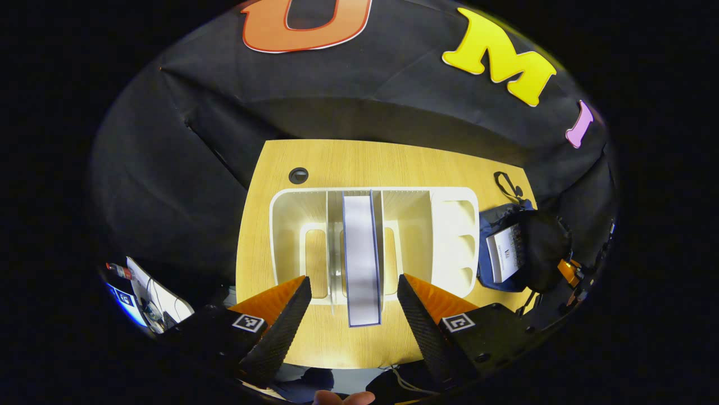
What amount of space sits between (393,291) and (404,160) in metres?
0.417

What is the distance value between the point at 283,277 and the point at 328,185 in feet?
0.932

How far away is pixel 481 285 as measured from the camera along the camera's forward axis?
14.87 inches

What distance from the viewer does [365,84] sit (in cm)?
31.3

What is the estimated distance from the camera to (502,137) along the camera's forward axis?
0.405 metres

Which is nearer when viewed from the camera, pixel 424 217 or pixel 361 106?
pixel 424 217

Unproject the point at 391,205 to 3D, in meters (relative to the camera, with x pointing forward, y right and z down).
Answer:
(0.317, 0.059, 0.003)

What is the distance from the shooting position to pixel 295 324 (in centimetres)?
9.0

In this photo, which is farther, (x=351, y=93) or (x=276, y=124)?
(x=276, y=124)

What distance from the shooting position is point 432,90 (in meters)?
0.310

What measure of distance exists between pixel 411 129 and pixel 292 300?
0.522 m

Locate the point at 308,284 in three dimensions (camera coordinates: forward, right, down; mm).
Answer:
(139, -45, 82)

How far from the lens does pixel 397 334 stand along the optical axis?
306mm

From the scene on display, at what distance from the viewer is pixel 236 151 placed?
477 mm

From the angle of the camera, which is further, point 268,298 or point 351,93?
point 351,93

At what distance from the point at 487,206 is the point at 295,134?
667 mm

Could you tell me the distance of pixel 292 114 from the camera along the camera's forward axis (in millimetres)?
394

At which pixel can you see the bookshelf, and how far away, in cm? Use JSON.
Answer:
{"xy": [455, 236], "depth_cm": 26.1}
